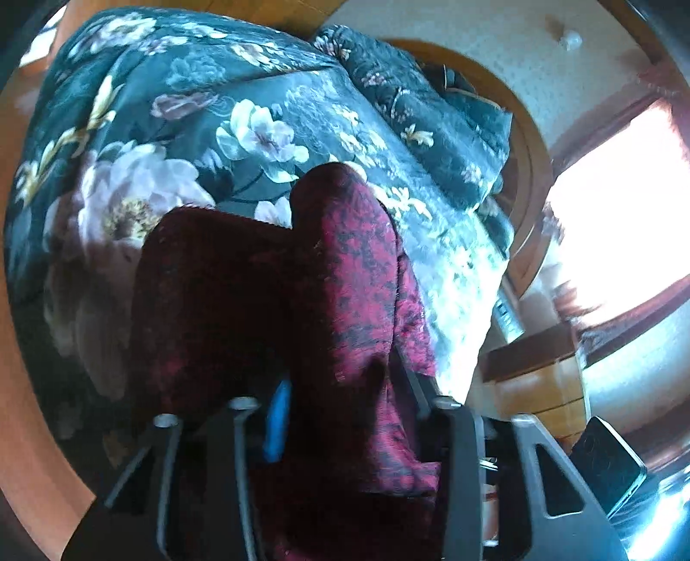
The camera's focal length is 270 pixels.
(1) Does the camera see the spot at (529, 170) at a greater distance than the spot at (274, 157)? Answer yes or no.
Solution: Yes
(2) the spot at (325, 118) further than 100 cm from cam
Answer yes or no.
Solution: No
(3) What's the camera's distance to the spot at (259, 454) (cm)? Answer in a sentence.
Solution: The spot at (259, 454) sits about 6.0 cm away.
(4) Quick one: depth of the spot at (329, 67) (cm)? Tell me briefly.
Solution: 75.4 cm from the camera.
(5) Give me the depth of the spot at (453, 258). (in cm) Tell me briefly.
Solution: 64.6 cm or so.
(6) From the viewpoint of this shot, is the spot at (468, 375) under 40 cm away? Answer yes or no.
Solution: No
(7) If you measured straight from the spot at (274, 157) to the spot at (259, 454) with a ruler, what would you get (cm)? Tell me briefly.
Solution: Approximately 39.7 cm.
